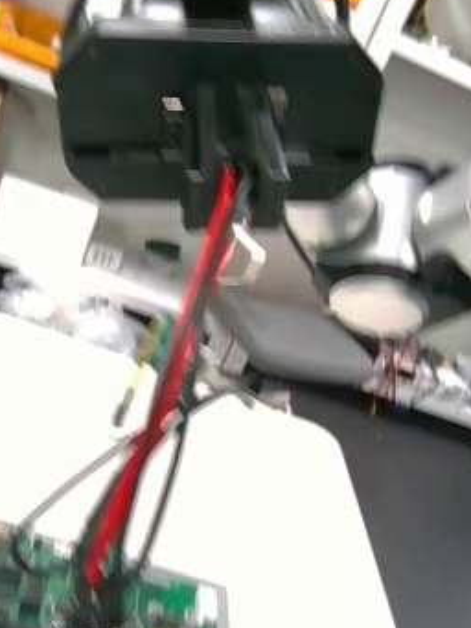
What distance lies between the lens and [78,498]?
758 millimetres

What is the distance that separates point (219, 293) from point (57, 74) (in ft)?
6.726

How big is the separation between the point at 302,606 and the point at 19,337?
0.548 metres

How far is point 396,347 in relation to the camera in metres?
3.136

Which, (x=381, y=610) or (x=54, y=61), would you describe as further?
(x=54, y=61)

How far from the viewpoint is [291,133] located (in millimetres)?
273

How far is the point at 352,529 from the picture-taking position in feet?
3.042

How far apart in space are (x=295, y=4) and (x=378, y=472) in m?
2.619

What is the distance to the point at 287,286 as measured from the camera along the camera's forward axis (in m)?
2.446

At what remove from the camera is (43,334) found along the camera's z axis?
1.075 meters

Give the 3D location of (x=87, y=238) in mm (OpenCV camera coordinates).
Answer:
(-539, -272, 2666)

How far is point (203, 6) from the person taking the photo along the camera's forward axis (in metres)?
0.275

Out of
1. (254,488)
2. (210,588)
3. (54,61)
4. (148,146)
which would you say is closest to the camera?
(148,146)

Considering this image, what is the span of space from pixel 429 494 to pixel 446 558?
1.349 feet

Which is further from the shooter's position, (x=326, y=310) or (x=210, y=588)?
(x=326, y=310)

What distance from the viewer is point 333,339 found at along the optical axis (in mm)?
2348

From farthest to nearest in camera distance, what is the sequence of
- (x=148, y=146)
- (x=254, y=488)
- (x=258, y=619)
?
(x=254, y=488) → (x=258, y=619) → (x=148, y=146)

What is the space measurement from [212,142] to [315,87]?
0.051 m

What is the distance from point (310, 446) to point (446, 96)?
7.775 feet

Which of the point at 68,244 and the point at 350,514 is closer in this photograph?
the point at 350,514

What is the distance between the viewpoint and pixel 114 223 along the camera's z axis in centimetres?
308.7

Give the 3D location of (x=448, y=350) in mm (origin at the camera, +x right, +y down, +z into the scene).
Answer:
(1031, 182, 3480)

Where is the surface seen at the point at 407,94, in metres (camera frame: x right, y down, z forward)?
(0.715, -0.908, 3.032)
